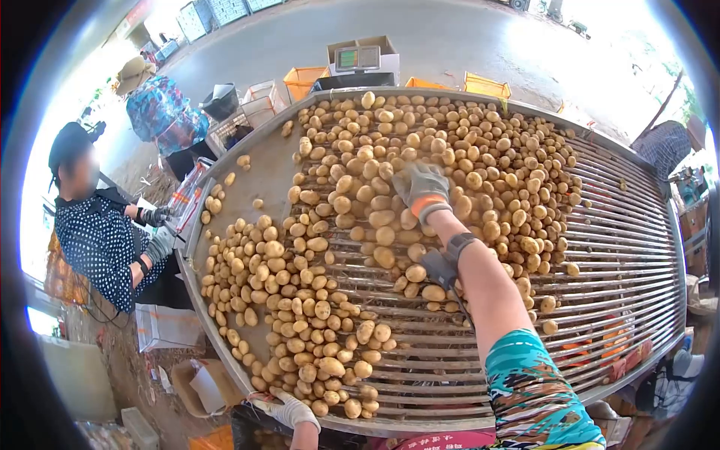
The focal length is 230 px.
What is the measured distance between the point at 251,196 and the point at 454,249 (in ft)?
2.072

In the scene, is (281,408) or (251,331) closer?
(281,408)

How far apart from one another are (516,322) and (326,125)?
2.489 ft

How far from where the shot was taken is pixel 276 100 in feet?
3.950

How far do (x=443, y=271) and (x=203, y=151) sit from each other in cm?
170.8

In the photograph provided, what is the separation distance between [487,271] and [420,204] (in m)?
0.226

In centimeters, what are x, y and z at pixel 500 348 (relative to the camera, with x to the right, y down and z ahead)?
(13.8, 11.9, 20.0)

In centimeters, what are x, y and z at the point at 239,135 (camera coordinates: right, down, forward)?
(-105.6, -81.2, 146.6)

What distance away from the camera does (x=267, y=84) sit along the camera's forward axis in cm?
115.4

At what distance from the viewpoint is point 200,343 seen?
1037 mm

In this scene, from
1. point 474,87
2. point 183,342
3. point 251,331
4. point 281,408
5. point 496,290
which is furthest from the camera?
point 474,87

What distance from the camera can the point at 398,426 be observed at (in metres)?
0.376

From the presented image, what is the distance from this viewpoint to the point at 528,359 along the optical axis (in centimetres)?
16.4

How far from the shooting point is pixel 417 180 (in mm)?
473

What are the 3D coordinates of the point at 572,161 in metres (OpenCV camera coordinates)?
(0.714, -0.275, 0.558)

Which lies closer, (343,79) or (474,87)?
(343,79)

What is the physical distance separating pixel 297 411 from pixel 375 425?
17.2 centimetres

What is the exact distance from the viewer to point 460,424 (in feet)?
1.190

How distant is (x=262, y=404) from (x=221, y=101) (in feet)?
5.584

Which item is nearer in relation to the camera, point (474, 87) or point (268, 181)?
point (268, 181)

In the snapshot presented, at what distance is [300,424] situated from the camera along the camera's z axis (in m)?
0.337

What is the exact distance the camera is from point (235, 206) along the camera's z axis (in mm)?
671

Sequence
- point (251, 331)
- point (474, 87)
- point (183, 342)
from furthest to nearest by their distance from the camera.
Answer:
point (474, 87) > point (183, 342) > point (251, 331)
